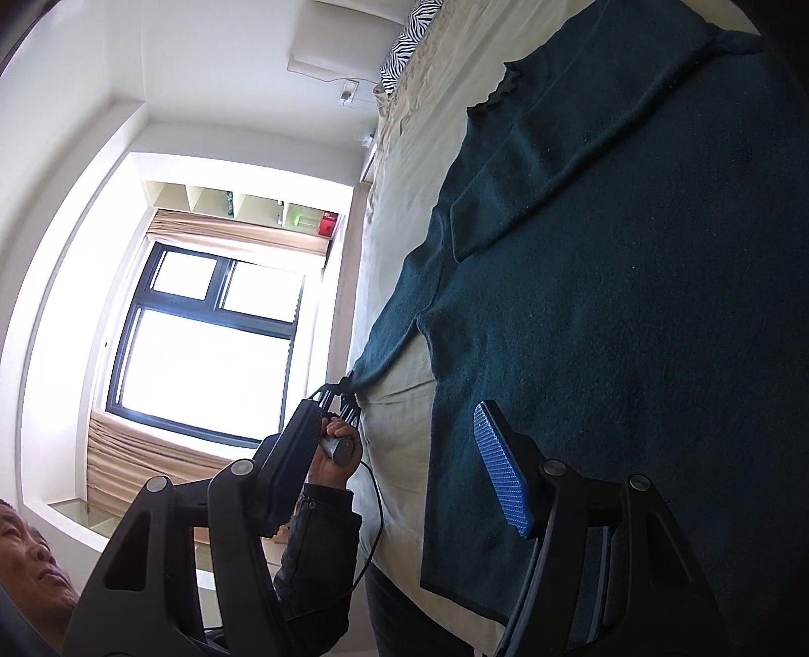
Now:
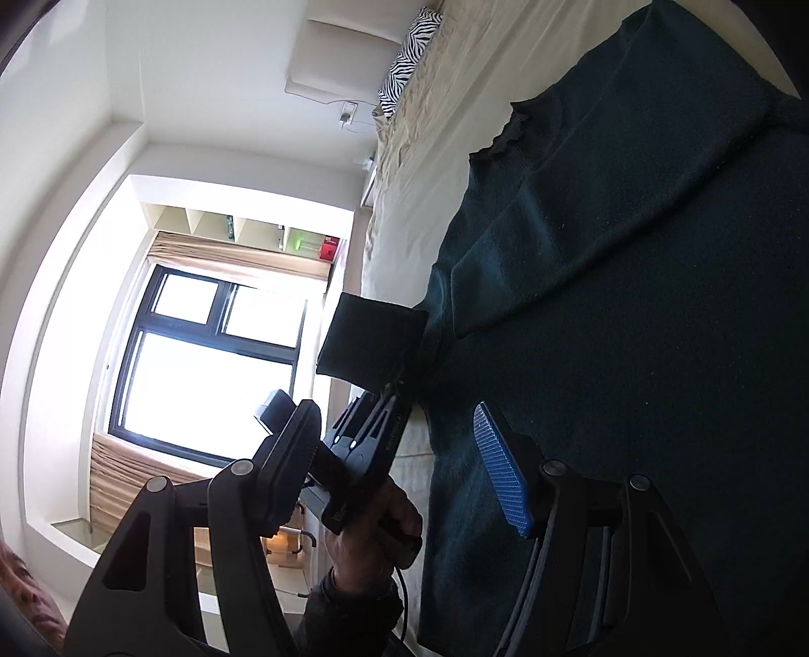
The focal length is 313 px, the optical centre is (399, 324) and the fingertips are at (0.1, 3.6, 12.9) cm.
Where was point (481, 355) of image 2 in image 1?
[480, 271]
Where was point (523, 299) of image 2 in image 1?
[516, 213]
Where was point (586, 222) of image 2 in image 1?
[568, 142]
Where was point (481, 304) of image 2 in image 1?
[478, 227]
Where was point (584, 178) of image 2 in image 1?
[565, 112]
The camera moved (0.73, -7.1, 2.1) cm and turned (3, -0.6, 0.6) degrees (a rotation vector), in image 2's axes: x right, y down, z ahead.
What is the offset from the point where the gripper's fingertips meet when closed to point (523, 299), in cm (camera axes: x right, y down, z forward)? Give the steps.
Same point in image 1: (516, 213)
Lens distortion: too large to triangulate
Depth by eye ≈ 25.3 cm
Right of the camera ≈ 10.6 cm
Down from the camera ≈ -2.1 cm
From the fingertips = (right, down, depth) - fingertips = (10.6, -2.1, 25.3) - (0.1, 3.6, 12.9) = (10.5, -5.7, 12.4) cm
If I closed now, would that point be between the fingertips? no
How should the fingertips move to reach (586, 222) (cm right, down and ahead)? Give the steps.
Same point in image 1: (568, 142)
Lens distortion: too large to triangulate
Depth by eye ≈ 19.3 cm
Right of the camera ≈ 13.9 cm
Down from the camera ≈ -7.6 cm
From the fingertips = (right, down, depth) - fingertips = (13.9, -7.6, 19.3) - (0.1, 3.6, 12.9) = (13.8, -11.2, 6.4) cm
If I closed now, would that point be between the fingertips? no
